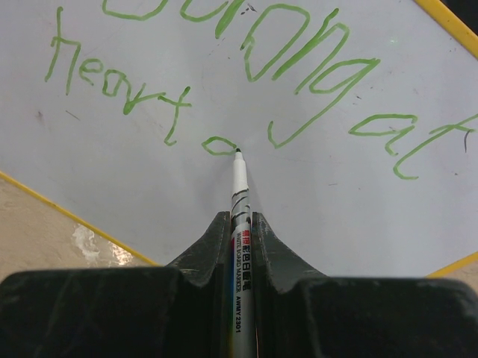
Find the distance between the marker at 244,346 and the small green stroke at 211,139.
11.8 cm

Please check if the small green stroke at 211,139's width goes beyond 3 cm. Return a boolean.
false

depth from camera for the small green stroke at 211,139
17.9 cm

If you measured the small green stroke at 211,139 with a tape, what would you get along its longest side?
2.1 cm

Let me know the depth of the marker.
9.3 cm

